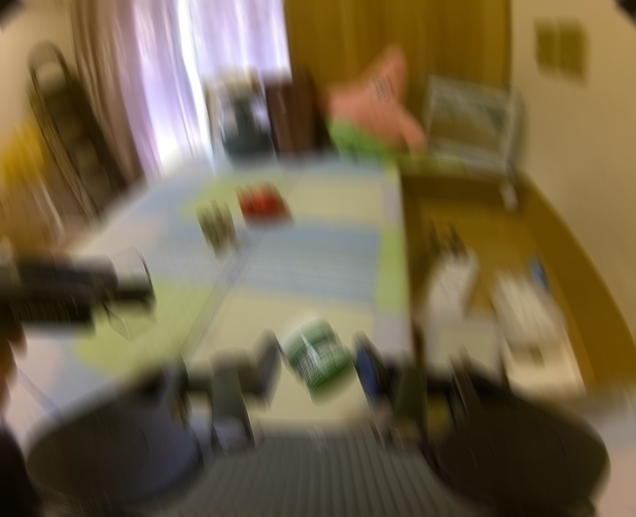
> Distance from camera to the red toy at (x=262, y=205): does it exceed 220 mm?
Yep
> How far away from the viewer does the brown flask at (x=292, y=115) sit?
551 mm
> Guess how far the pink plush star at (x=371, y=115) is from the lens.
495 mm
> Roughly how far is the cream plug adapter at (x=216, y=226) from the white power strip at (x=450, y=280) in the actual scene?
303 mm
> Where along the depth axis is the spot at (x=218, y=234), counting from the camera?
397 mm
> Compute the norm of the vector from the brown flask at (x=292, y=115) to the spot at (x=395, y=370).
586 mm
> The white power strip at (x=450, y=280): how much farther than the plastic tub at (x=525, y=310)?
61 mm
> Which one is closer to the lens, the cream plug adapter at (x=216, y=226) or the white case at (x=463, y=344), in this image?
The white case
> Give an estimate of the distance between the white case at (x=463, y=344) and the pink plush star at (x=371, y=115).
461 mm
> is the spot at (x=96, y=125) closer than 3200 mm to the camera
Yep
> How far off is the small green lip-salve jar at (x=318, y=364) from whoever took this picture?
123 mm
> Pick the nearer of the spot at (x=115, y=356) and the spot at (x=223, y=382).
The spot at (x=223, y=382)
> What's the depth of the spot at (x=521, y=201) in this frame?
371 mm
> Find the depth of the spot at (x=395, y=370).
95 mm
